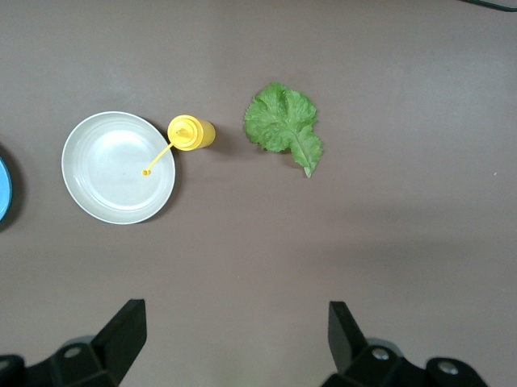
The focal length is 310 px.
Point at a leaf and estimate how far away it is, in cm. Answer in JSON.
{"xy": [280, 118], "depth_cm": 54.2}
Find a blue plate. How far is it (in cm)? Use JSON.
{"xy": [6, 189], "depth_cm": 55.8}
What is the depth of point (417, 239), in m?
0.59
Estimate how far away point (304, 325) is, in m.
0.62
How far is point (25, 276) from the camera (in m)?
0.61
